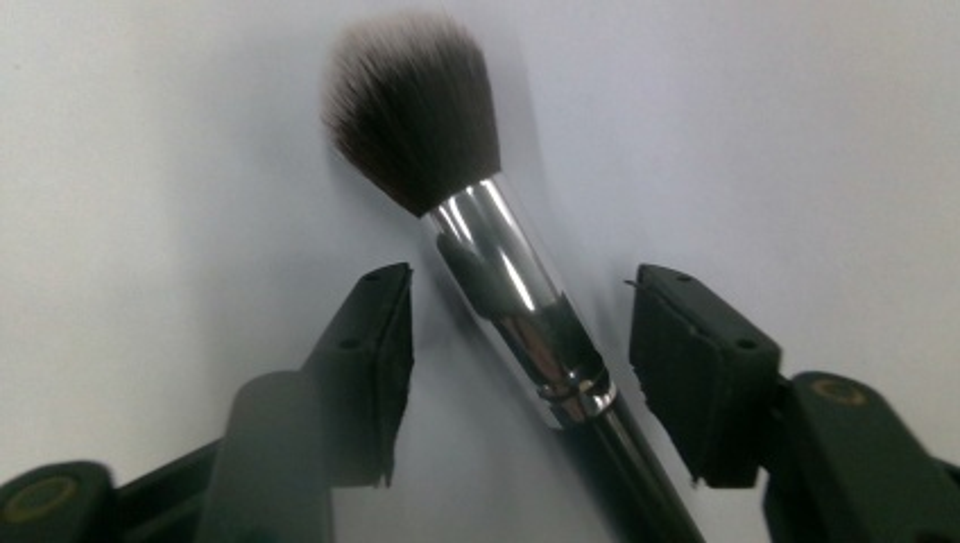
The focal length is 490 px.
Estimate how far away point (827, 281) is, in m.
0.11
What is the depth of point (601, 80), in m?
0.11
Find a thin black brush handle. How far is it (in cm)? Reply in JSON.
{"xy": [605, 444], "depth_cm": 9.9}
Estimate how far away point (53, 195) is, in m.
0.11
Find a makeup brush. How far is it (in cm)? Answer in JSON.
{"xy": [408, 100], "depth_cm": 8.3}
